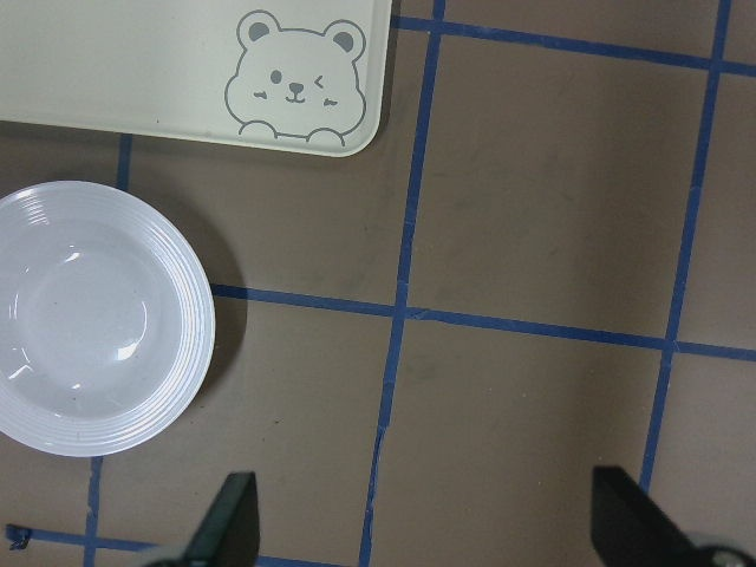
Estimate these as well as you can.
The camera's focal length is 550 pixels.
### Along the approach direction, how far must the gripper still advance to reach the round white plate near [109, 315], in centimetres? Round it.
Roughly 31 cm ahead of the tips.

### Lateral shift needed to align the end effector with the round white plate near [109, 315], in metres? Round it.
Just about 0.24 m to the left.

